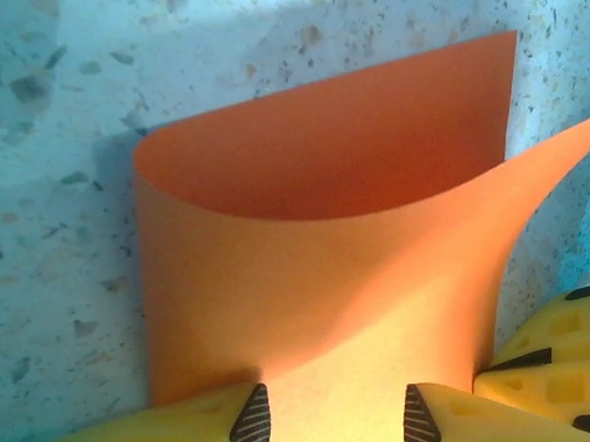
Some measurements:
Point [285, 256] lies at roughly 0.080 m from the camera.
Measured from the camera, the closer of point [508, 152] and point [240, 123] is point [240, 123].
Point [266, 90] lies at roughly 0.075 m from the camera.
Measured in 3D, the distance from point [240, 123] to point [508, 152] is 0.075 m.
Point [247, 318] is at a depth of 0.082 m.
